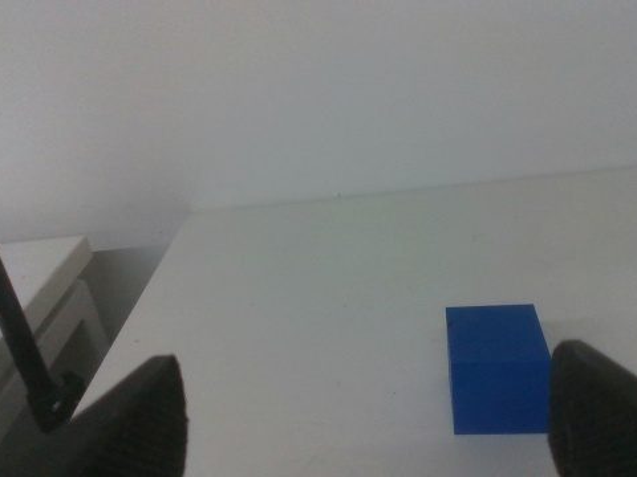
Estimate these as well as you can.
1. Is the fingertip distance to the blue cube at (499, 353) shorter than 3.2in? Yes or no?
No
